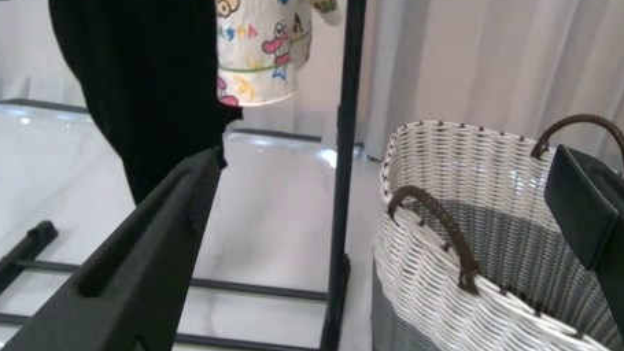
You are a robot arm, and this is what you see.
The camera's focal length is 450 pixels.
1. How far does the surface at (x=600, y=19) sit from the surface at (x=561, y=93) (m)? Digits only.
0.22
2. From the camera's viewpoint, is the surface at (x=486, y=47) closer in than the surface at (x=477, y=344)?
Nope
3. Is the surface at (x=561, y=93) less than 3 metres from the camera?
Yep
